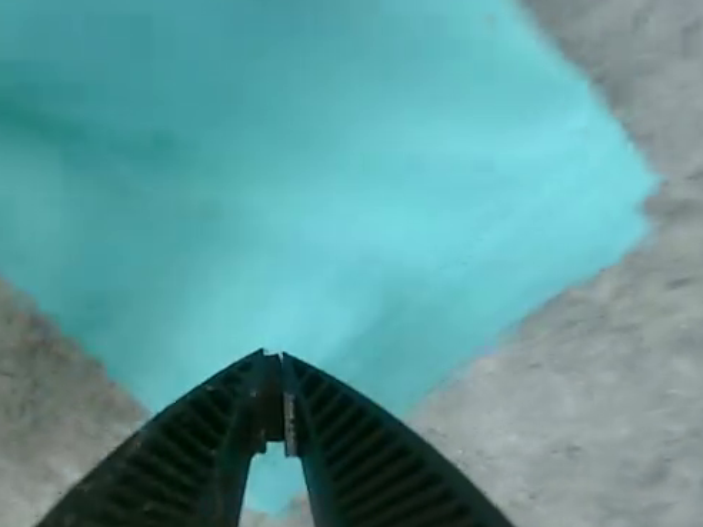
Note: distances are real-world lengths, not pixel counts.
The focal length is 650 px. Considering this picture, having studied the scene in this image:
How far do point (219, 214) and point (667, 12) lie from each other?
122 millimetres

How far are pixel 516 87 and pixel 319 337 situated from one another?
8.8cm

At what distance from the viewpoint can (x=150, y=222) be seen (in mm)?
179

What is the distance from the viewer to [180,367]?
197mm

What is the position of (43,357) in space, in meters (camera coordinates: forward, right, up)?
(0.195, -0.094, -0.029)

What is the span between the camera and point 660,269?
186mm

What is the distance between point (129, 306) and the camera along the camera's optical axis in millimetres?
189

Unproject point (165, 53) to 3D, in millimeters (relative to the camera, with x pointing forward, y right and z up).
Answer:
(161, -46, 52)

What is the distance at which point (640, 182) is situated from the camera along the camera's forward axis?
17.6 cm

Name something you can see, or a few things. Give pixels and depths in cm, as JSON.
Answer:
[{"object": "teal shirt", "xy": [279, 144], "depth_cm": 17.1}]

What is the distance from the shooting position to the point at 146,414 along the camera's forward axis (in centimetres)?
20.4

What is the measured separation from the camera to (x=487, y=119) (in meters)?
0.169

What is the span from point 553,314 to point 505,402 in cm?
3.3

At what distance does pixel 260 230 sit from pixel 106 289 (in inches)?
1.94

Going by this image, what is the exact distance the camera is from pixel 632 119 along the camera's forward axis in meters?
0.169
